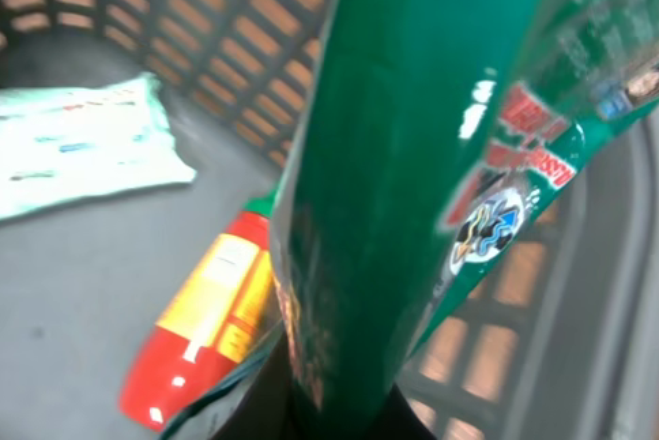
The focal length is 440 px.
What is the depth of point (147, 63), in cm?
29.5
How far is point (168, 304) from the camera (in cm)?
30.0
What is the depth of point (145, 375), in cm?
25.4
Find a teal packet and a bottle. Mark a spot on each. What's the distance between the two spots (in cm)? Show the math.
Teal packet: at (56, 146), depth ≈ 25.5 cm
Bottle: at (204, 335), depth ≈ 26.1 cm
Gap across the image ≈ 14.0 cm
Depth gap = 26.1 - 25.5 = 0.6 cm
Total distance = √(gap across the image² + depth gap²) = √(14.0² + 0.6²) = 14.0 cm
